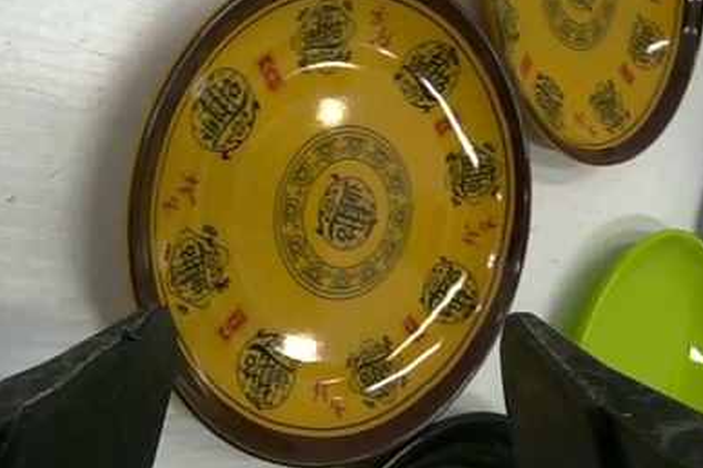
Measured along the approach axis, the fingertips are short of the green plate at x=654, y=321 by 11.5cm.
In the pointing direction, the distance still to close between the jaws and the yellow patterned plate at x=331, y=189 is 7.1cm.
The horizontal offset in the image from the tool tip to the yellow patterned plate at x=331, y=189 is 0.4cm to the left.
